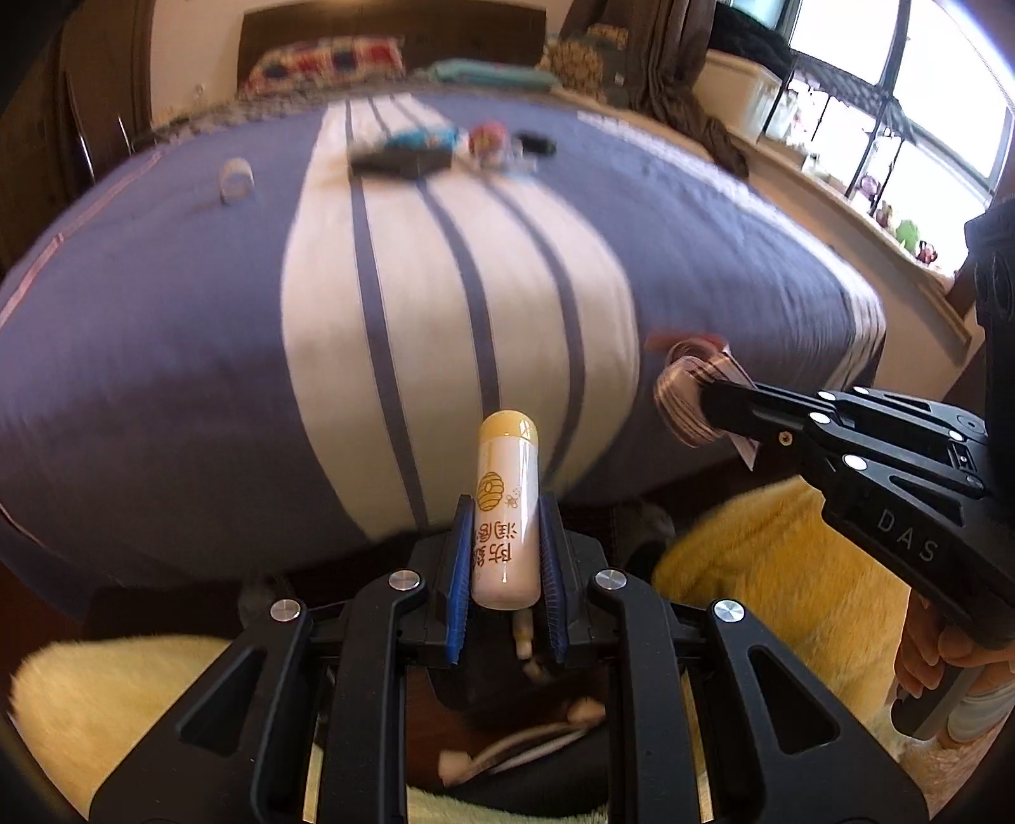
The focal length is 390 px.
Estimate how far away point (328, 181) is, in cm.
27.2
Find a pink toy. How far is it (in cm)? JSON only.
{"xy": [488, 140], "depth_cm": 29.6}
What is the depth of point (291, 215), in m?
0.223
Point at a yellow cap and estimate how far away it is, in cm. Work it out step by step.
Location: (509, 427)
Opposite edges: (480, 426), (535, 428)
Size in the image = sqrt((535 - 480)^2 + (428 - 426)^2) = 55 px
Actual size ≈ 1.9 cm
Distance from the camera = focal length * actual size / size in the image = 390 * 1.9 / 55 = 13.5 cm
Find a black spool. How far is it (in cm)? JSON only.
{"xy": [536, 145], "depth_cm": 37.3}
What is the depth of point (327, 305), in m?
0.173
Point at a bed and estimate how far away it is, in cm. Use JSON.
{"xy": [189, 286], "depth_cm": 16.5}
